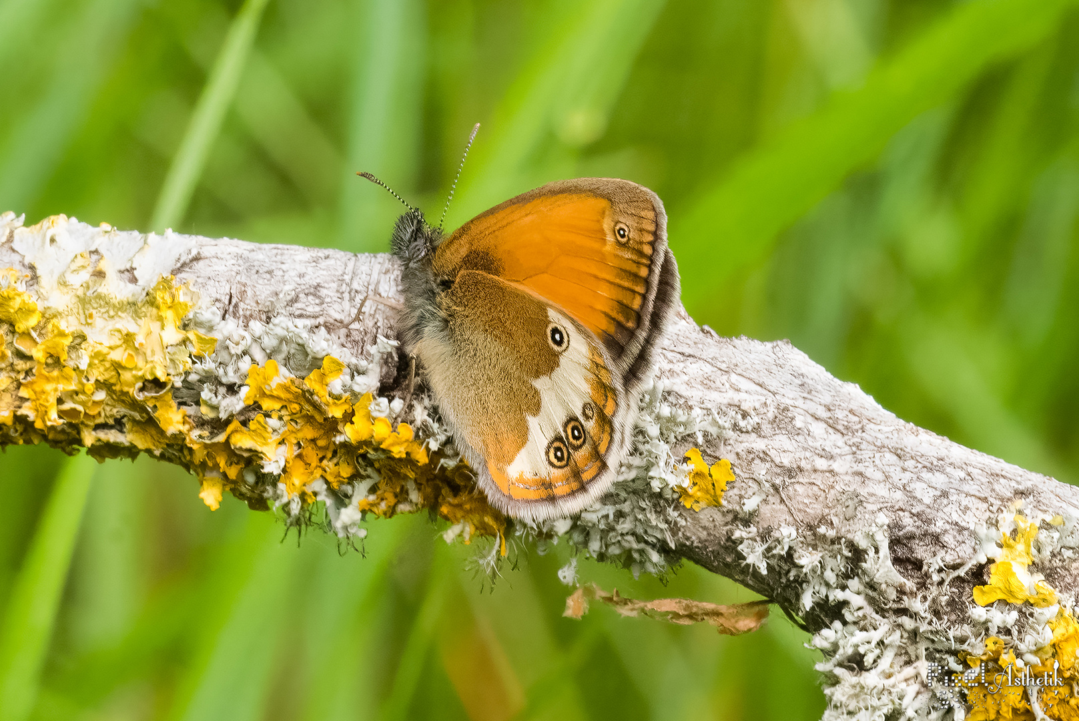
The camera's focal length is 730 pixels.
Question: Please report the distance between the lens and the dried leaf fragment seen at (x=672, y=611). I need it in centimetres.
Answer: Roughly 5.2 centimetres.

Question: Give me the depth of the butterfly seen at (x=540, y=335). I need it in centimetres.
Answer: Around 5.6 centimetres.

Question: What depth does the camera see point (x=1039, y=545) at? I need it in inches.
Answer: It's about 1.8 inches away.

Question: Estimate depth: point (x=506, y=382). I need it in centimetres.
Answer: Roughly 5.8 centimetres from the viewpoint.

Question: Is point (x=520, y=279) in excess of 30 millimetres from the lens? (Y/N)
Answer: Y.

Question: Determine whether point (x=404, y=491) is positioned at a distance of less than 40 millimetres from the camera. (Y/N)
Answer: N.

